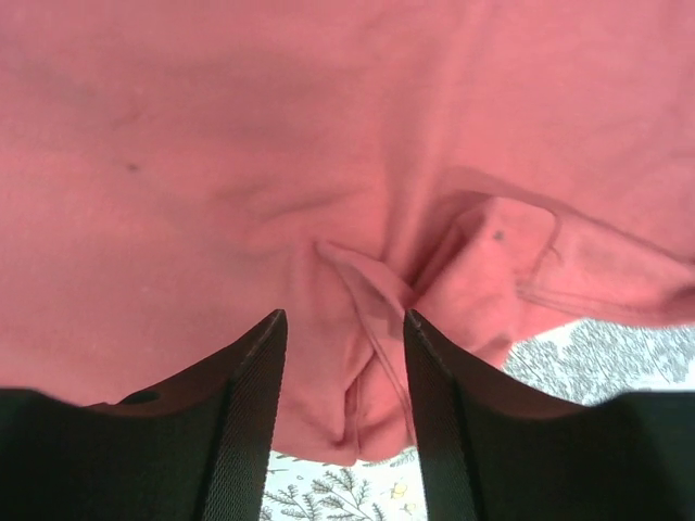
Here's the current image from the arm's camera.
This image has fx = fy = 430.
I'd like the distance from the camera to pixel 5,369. 20.4cm
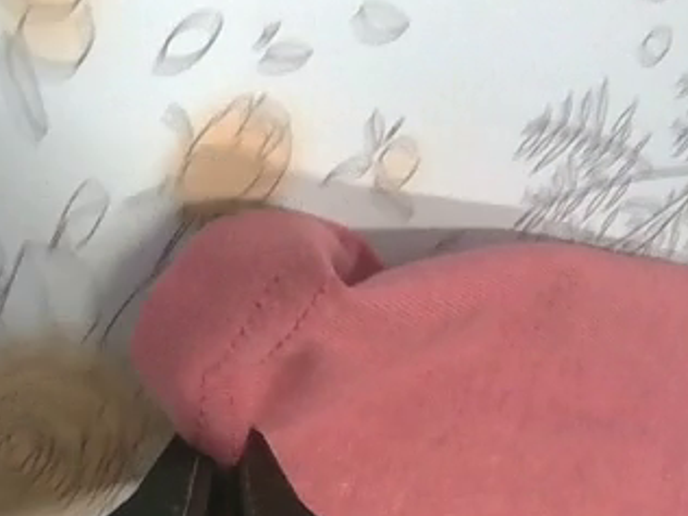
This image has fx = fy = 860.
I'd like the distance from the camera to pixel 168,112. 12.1cm
